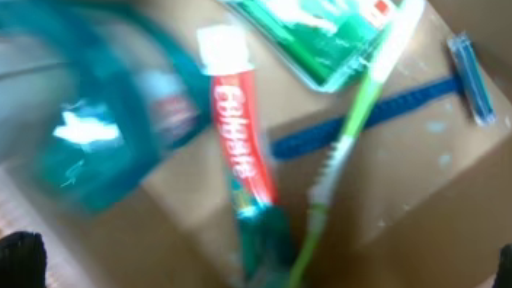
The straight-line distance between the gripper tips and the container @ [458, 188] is 7.2in.
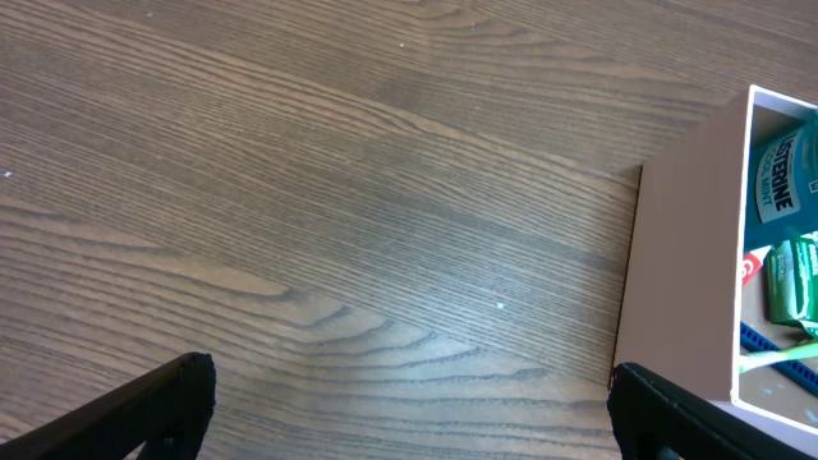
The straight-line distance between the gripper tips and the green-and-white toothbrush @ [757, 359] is 12.3in.
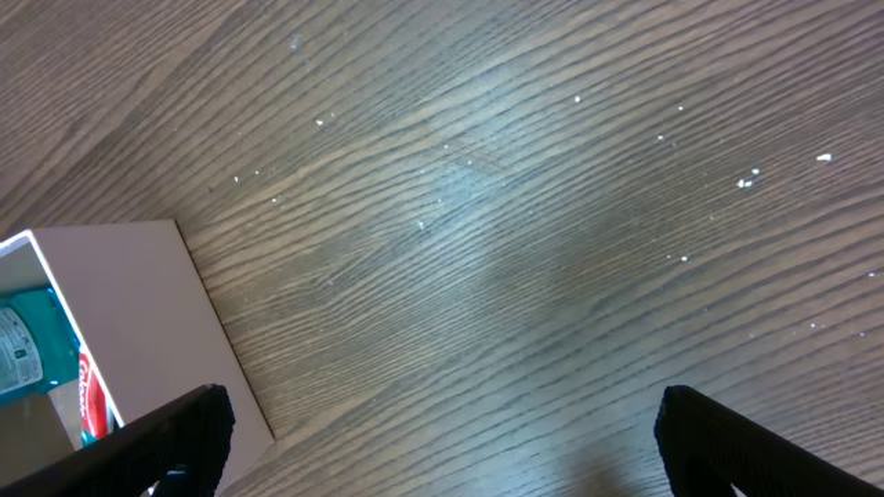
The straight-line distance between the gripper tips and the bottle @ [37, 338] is 14.8in.
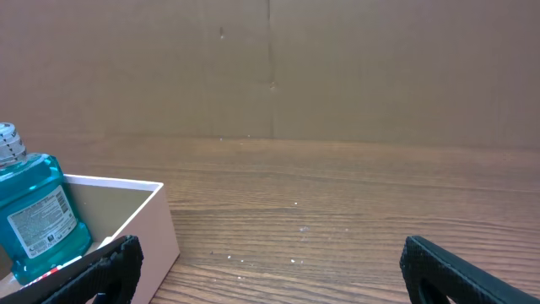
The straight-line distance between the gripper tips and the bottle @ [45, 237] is 12.3in.
